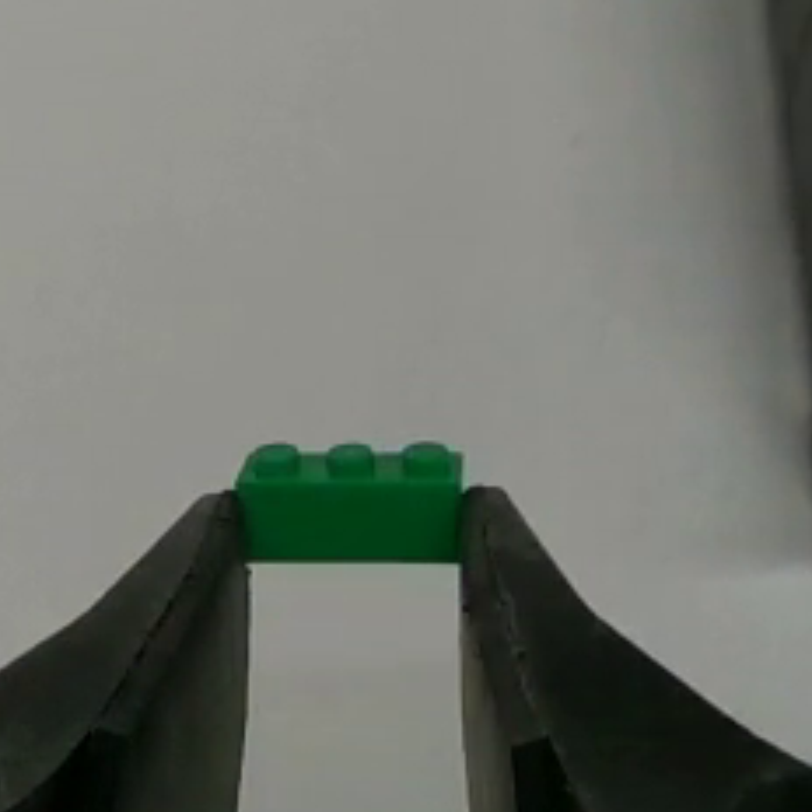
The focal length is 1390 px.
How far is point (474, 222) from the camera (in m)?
0.40
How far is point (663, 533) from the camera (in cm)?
37.8
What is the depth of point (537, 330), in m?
0.40
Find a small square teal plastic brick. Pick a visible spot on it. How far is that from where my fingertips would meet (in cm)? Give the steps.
Where the fingertips would meet: at (357, 522), depth ~ 14.9 cm
Small square teal plastic brick: at (348, 505), depth ~ 14.2 cm
Forward = object depth - fingertip depth = 14.2 - 14.9 = -0.7 cm
Right of the fingertips ~ -0.1 cm
Down from the fingertips ~ -0.3 cm
Distance = sqrt(forward**2 + right**2 + down**2) = sqrt((-0.7)**2 + (-0.1)**2 + (-0.3)**2) = 0.8 cm
